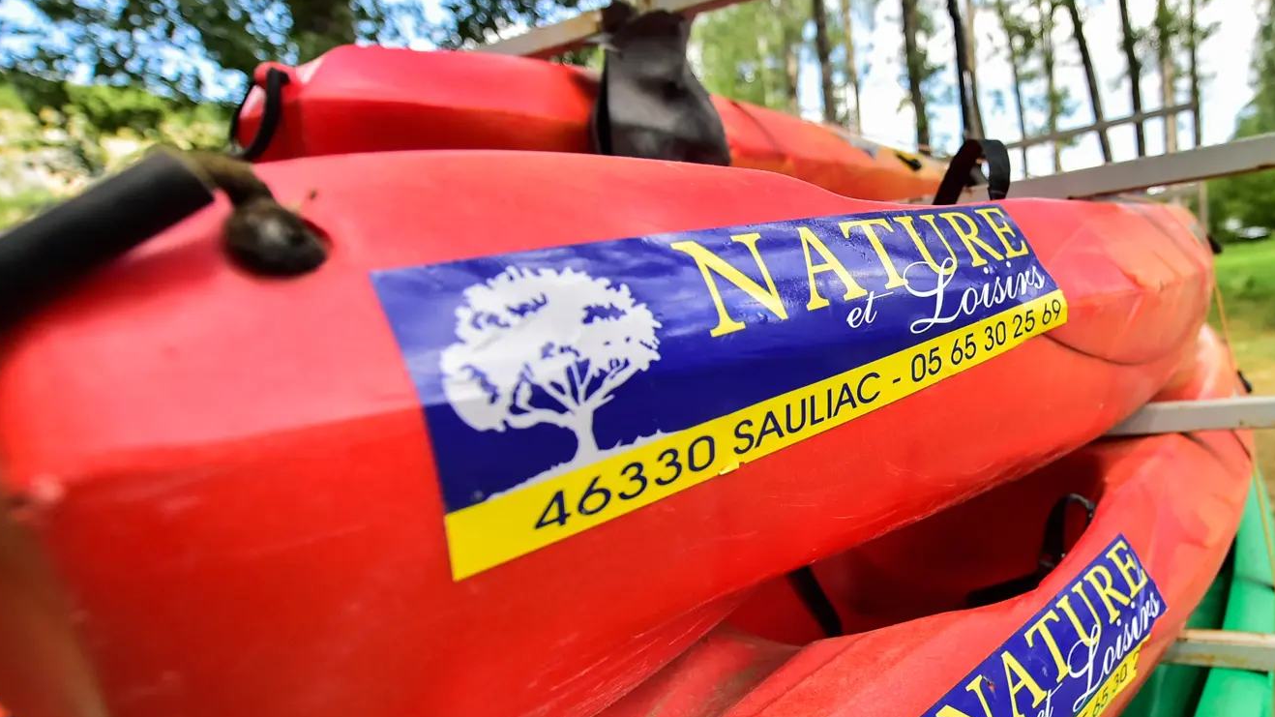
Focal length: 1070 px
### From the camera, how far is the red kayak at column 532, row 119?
7.4 feet

